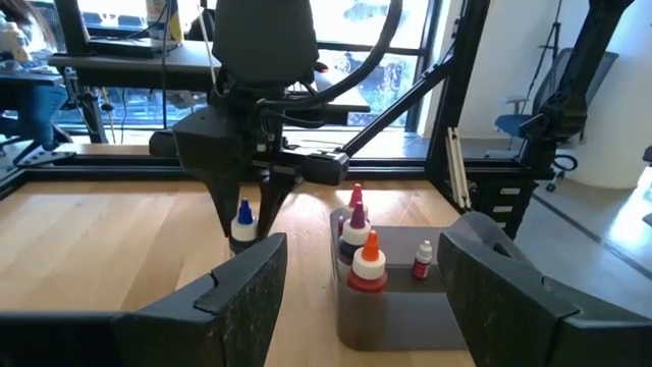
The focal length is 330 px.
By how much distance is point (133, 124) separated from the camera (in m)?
2.47

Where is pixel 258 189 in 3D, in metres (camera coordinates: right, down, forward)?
(-0.123, 0.003, 0.575)

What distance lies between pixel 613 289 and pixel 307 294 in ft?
5.74

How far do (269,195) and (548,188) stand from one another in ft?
8.88

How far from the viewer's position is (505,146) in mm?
2887

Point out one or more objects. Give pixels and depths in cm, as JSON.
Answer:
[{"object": "blue-capped dropper bottle", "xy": [242, 223], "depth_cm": 24.6}, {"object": "dark grey plastic tray", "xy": [392, 313], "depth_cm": 28.4}]

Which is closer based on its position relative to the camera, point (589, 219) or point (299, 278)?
point (299, 278)

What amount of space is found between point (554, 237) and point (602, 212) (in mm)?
616

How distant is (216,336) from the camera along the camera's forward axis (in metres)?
0.06

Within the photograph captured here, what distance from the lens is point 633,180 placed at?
7.726ft

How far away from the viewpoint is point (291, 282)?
39.0 centimetres

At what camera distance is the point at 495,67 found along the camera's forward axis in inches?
106.44

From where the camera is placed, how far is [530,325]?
0.210 ft

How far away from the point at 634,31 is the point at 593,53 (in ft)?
7.60

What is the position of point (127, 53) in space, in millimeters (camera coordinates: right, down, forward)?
(-488, -324, 793)

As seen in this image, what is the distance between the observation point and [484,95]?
2789 millimetres

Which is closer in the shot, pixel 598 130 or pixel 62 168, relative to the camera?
pixel 62 168

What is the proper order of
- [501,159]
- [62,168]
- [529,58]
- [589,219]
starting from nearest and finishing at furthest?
[62,168] → [501,159] → [589,219] → [529,58]
